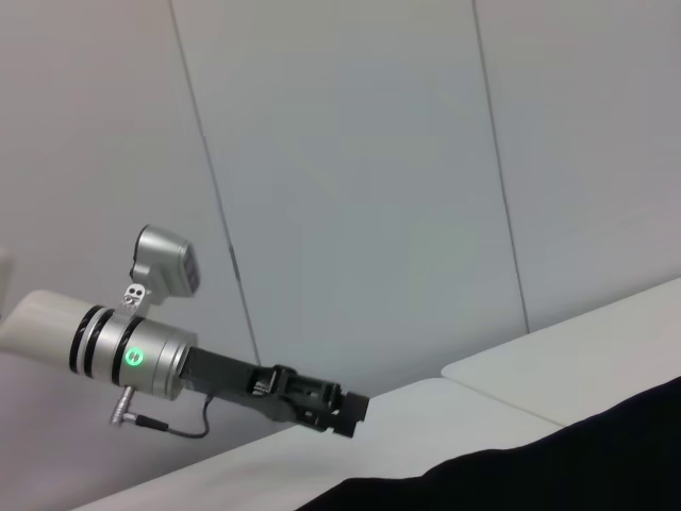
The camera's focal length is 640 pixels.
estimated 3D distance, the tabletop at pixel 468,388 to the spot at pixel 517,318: 23 centimeters.
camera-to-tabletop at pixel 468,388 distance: 78 centimeters.
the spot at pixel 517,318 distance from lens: 97 centimeters.
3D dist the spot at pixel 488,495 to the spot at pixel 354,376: 36 centimeters.
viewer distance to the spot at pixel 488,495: 54 centimeters.
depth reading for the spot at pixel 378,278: 88 centimeters.
